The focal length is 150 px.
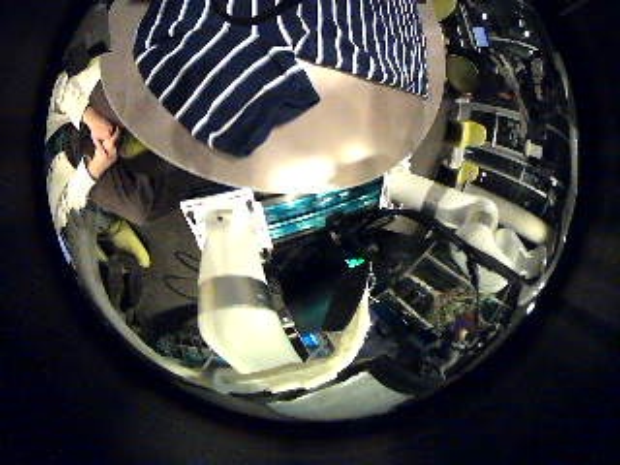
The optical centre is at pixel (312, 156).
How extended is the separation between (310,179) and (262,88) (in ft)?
0.443

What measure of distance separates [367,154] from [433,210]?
0.234 meters

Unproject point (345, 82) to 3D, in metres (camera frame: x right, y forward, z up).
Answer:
(0.049, 0.197, 0.108)

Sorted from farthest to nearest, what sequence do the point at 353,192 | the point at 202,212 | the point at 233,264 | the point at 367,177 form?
the point at 353,192
the point at 367,177
the point at 202,212
the point at 233,264

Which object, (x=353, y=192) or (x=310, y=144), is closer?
(x=310, y=144)

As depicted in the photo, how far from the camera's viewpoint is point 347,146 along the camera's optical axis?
22.4 centimetres

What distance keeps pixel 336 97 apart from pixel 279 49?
0.099 m

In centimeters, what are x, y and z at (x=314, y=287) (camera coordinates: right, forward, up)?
(0.6, 24.2, -27.5)

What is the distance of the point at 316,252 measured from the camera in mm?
320

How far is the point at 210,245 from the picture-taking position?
161 millimetres

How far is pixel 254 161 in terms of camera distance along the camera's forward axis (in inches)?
6.68

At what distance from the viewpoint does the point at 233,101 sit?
0.429 ft

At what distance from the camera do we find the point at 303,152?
19.4 centimetres

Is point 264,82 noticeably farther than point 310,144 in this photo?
No

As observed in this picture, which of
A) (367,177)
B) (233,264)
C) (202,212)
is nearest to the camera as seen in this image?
(233,264)

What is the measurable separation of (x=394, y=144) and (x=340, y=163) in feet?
0.463

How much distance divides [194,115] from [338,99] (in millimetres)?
178

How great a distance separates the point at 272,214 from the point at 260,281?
134 millimetres

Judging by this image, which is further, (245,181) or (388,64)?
(388,64)

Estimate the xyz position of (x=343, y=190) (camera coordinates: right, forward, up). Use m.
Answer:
(0.074, 0.334, -0.079)

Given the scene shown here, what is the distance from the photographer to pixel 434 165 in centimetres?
216.4

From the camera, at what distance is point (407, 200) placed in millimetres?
342

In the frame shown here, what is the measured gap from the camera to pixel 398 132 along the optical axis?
276 mm
